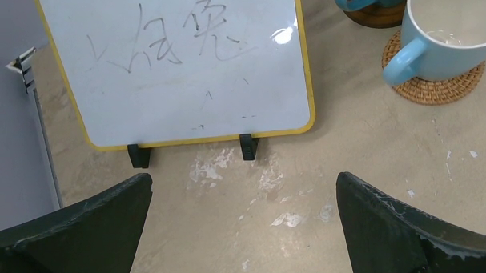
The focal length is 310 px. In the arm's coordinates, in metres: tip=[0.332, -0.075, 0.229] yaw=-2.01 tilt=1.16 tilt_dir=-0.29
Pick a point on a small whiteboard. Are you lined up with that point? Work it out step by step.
Small whiteboard: pixel (177, 34)
Going straight down, the gripper lands at: (312, 204)
Offset right in the picture ≈ -0.119 m
Offset up in the picture ≈ 0.173 m
Picture right, in the arm's axes = (cos(yaw), sin(yaw)) = (cos(-2.01), sin(-2.01)) = (-0.425, -0.905)
Picture up, in the arm's axes = (-sin(yaw), cos(yaw)) = (0.905, -0.425)
Move = offset right · picture right + offset up · picture up = -0.119 · (-0.425, -0.905) + 0.173 · (0.905, -0.425) = (0.207, 0.034) m
Target = tip + move = (0.332, -0.075) + (0.207, 0.034) = (0.539, -0.041) m
Length of the move = √(0.207² + 0.034²) = 0.210 m
Lined up (within 0.02 m)? 0.210 ≥ 0.02, so no
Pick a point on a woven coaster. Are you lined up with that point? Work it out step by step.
Woven coaster: pixel (422, 92)
Going straight down, the gripper lands at: (312, 204)
Offset right in the picture ≈ 0.125 m
Offset up in the picture ≈ 0.113 m
Picture right, in the arm's axes = (cos(yaw), sin(yaw)) = (cos(-2.01), sin(-2.01)) = (-0.425, -0.905)
Picture up, in the arm's axes = (-sin(yaw), cos(yaw)) = (0.905, -0.425)
Move = offset right · picture right + offset up · picture up = 0.125 · (-0.425, -0.905) + 0.113 · (0.905, -0.425) = (0.049, -0.161) m
Target = tip + move = (0.332, -0.075) + (0.049, -0.161) = (0.381, -0.236) m
Length of the move = √(0.049² + (-0.161)²) = 0.168 m
Lined up (within 0.02 m)? 0.168 ≥ 0.02, so no
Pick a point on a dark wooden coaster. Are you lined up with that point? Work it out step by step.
Dark wooden coaster: pixel (378, 17)
Going straight down, the gripper lands at: (312, 204)
Offset right in the picture ≈ 0.091 m
Offset up in the picture ≈ 0.206 m
Picture right, in the arm's axes = (cos(yaw), sin(yaw)) = (cos(-2.01), sin(-2.01)) = (-0.425, -0.905)
Picture up, in the arm's axes = (-sin(yaw), cos(yaw)) = (0.905, -0.425)
Move = offset right · picture right + offset up · picture up = 0.091 · (-0.425, -0.905) + 0.206 · (0.905, -0.425) = (0.148, -0.170) m
Target = tip + move = (0.332, -0.075) + (0.148, -0.170) = (0.480, -0.245) m
Length of the move = √(0.148² + (-0.170)²) = 0.225 m
Lined up (within 0.02 m)? 0.225 ≥ 0.02, so no
